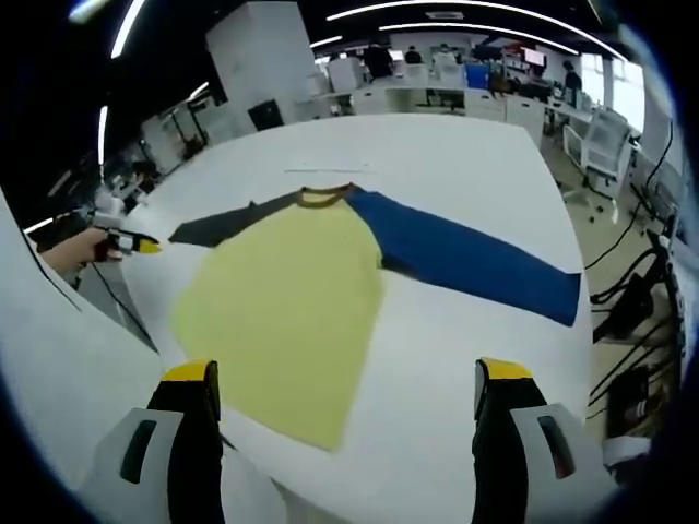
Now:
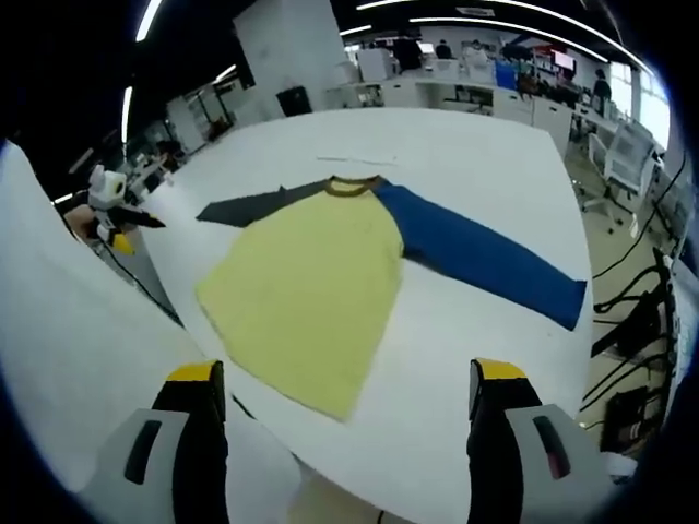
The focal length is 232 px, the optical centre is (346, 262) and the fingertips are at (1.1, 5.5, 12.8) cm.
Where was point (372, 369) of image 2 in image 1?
[358, 393]
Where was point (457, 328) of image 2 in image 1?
[446, 338]
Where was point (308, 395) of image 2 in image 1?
[293, 427]
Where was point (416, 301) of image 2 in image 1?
[401, 313]
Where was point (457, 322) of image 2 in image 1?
[446, 332]
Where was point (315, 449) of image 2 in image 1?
[304, 480]
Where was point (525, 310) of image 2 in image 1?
[518, 311]
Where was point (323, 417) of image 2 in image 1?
[311, 449]
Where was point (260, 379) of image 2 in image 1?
[239, 410]
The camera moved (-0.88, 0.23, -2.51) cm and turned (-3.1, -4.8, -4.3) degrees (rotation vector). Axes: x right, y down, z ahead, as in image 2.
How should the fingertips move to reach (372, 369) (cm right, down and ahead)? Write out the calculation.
In image 1: (358, 393)
Lens distortion: too large to triangulate
Depth by eye ≈ 24.1 cm
Right of the camera ≈ 2.9 cm
Down from the camera ≈ 12.1 cm
Offset = (right, down, depth) - fingertips = (2.9, 12.1, 24.1) - (1.1, 5.5, 12.8) = (1.8, 6.6, 11.3) cm
Between the fingers? no
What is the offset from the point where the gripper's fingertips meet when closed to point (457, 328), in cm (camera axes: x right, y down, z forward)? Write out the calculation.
In image 1: (446, 338)
Lens distortion: too large to triangulate
Depth by eye ≈ 24.7 cm
Right of the camera ≈ 13.2 cm
Down from the camera ≈ 7.8 cm
Offset = (right, down, depth) - fingertips = (13.2, 7.8, 24.7) - (1.1, 5.5, 12.8) = (12.1, 2.3, 11.9) cm
Between the fingers? no
